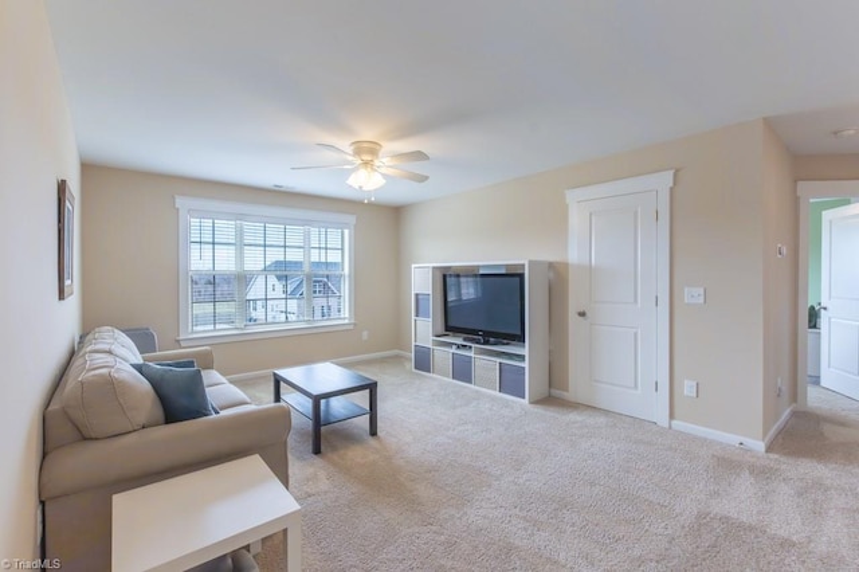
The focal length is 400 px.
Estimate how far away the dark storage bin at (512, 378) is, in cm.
413.7
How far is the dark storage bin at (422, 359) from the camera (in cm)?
517.8
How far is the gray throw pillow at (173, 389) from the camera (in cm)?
190.3
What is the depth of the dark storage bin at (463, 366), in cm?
465.2
